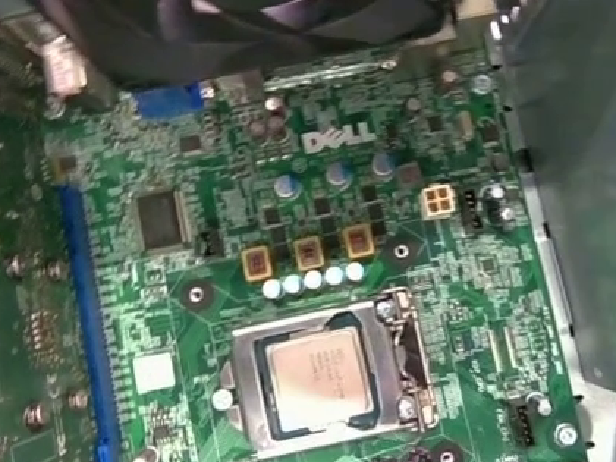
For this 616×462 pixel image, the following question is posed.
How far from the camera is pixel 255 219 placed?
21.6cm

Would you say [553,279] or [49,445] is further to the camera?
[553,279]

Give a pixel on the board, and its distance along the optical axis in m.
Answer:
(383, 188), 0.215 m

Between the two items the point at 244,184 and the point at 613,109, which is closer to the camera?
the point at 613,109

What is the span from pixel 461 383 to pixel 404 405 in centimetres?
2.2

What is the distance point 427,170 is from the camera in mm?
215

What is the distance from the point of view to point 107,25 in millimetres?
146

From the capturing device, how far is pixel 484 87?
21.6 centimetres

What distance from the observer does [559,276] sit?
0.693ft

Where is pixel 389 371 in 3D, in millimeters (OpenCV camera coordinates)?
(29, 50, 203)

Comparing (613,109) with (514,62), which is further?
(514,62)

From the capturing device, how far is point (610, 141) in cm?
15.7

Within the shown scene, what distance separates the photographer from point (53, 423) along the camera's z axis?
0.173m

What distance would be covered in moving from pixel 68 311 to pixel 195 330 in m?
0.042

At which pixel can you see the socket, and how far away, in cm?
(326,380), 20.1 cm

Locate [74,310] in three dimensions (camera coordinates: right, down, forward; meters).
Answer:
(-0.077, 0.026, 0.201)

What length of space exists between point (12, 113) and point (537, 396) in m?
0.197

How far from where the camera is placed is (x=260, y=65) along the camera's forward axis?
0.172 meters
